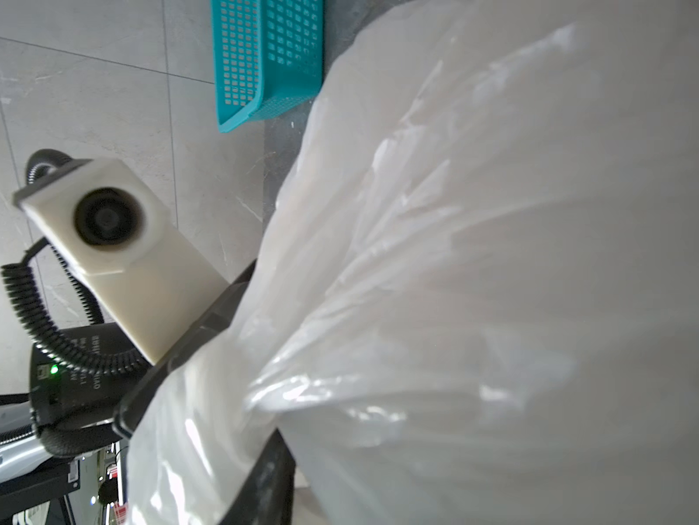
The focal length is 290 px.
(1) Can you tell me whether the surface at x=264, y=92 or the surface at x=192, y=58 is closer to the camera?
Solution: the surface at x=264, y=92
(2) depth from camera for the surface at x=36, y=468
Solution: 28.1 centimeters
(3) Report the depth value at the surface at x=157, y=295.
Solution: 12.2 centimeters
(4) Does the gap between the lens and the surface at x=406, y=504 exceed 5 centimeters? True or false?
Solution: true
